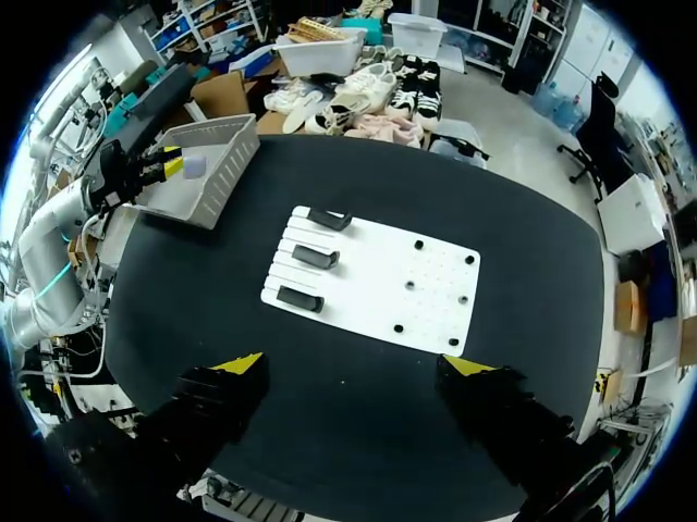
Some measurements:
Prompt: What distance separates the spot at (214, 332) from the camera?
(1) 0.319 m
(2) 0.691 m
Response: 1

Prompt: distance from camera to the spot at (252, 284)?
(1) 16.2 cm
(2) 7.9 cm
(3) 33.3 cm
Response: 3

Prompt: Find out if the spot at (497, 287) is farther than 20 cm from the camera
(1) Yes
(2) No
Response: 1

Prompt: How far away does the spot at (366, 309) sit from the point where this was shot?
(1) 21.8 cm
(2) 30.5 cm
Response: 2

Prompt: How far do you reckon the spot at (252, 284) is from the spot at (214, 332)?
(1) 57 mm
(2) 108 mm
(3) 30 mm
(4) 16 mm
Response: 2

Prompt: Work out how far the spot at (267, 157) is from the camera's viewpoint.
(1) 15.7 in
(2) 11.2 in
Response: 1

